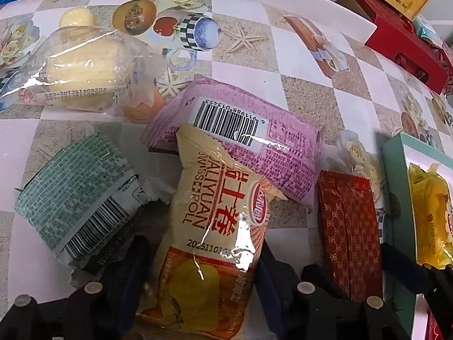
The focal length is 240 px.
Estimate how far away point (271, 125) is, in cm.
12.5
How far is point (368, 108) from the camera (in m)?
0.204
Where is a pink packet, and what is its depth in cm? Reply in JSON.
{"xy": [260, 135], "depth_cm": 12.2}
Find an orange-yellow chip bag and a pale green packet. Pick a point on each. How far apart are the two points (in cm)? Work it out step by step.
Orange-yellow chip bag: pixel (203, 269), depth ≈ 9.3 cm
Pale green packet: pixel (86, 194), depth ≈ 10.3 cm
Offset across the image ≈ 6.0 cm
Depth offset = 10.3 − 9.3 = 1.0 cm
Straight-line distance = √(offset across the image² + depth offset²) = √(6.0² + 1.0²) = 6.1 cm
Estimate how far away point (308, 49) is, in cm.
20.9
